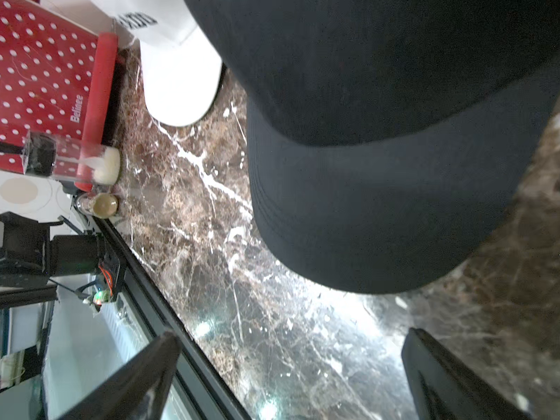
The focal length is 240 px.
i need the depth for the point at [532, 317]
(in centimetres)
About 9.5 centimetres.
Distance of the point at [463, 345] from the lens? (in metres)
About 0.109 metres.
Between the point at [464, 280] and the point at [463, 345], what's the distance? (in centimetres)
About 2.9 centimetres.
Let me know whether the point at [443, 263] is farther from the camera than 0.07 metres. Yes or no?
Yes.
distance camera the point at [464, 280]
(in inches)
About 4.4 inches.
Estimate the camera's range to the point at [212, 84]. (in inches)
About 9.9 inches.
